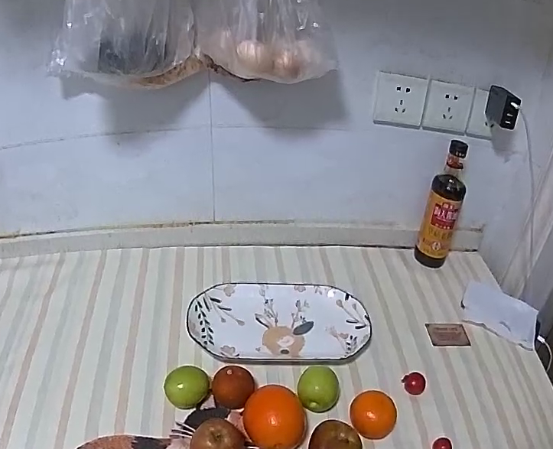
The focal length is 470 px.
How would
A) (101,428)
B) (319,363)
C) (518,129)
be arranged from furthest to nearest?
(518,129), (319,363), (101,428)

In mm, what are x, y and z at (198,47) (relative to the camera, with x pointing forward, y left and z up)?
(632, 97, 256)

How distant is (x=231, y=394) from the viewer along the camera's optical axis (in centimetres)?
55.6

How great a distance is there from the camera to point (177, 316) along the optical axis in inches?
28.20

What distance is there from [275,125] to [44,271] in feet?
1.59

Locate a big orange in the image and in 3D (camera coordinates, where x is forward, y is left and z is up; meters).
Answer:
[276, 417], at (0.505, -0.004, -0.218)

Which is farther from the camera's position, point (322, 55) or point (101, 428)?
point (322, 55)

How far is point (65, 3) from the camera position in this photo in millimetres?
494

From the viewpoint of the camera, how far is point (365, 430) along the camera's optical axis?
54.6 centimetres

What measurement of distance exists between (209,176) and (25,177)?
1.062ft

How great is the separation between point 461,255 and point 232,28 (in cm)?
63.4

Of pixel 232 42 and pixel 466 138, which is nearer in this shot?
pixel 232 42

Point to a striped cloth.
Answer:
(60,362)

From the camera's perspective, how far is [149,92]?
2.304ft

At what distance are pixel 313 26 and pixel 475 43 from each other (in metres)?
0.32

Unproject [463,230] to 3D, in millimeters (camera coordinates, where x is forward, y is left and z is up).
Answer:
(930, -388, 7)

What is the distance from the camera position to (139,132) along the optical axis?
29.10 inches

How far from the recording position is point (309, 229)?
884 mm

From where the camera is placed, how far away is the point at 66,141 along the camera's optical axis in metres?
0.72
